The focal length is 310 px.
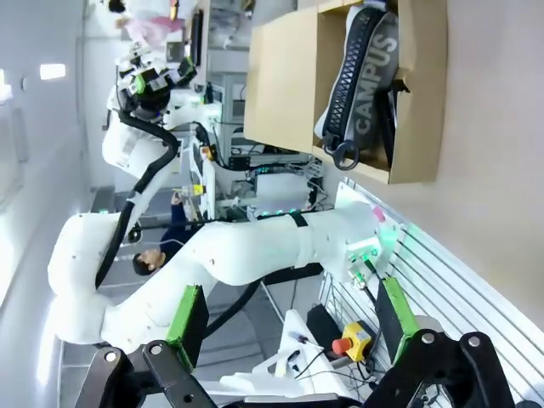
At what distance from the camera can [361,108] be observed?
366mm

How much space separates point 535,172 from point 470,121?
0.328ft

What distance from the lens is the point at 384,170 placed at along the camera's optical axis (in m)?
0.352

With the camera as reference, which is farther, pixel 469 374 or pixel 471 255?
pixel 471 255

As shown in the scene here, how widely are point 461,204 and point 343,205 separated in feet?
1.247

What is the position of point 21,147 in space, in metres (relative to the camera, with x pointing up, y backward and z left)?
(0.718, -2.648, 2.836)

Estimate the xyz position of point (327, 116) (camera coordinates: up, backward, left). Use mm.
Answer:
(122, -384, -72)

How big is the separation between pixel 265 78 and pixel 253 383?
0.679 meters

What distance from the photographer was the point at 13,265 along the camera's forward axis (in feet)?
7.136

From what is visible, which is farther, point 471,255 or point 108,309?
point 108,309

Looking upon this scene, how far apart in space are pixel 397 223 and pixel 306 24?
0.412 m

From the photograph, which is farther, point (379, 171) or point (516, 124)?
point (379, 171)

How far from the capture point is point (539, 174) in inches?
9.09

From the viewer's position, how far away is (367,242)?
25.09 inches

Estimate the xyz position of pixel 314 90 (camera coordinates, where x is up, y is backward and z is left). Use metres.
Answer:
(0.174, -0.423, -0.061)

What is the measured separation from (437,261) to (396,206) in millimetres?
179

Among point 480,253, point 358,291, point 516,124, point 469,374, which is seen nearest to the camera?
point 469,374

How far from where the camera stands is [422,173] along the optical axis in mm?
353

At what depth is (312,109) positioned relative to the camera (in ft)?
1.424

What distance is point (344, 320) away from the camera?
78.9 centimetres

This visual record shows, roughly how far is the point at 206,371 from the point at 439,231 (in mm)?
3119

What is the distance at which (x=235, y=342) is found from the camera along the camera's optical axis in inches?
123.80

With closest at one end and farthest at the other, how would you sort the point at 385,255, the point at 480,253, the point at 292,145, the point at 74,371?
the point at 480,253, the point at 292,145, the point at 385,255, the point at 74,371
